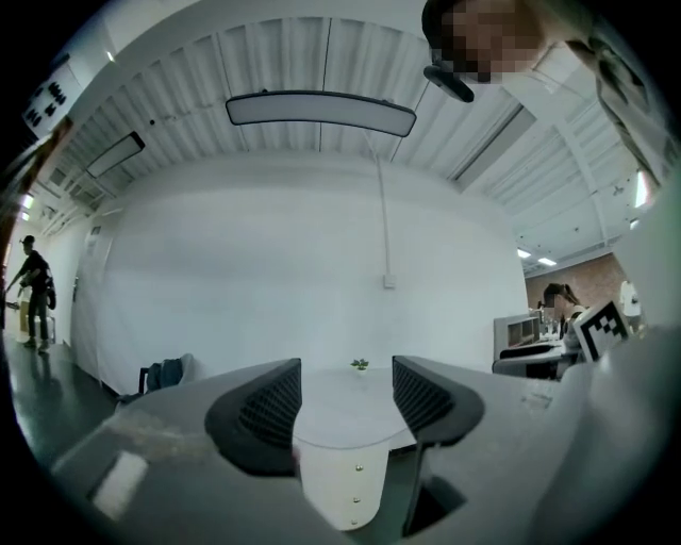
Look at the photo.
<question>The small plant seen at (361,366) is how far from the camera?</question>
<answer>32.3in.</answer>
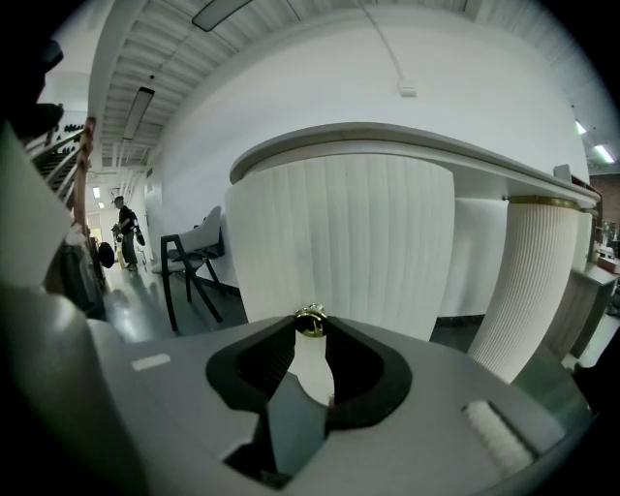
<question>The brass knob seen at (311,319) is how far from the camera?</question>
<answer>4.1in.</answer>
